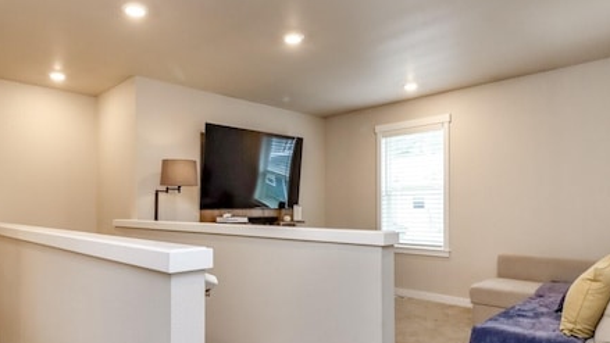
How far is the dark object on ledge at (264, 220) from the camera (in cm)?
531.2
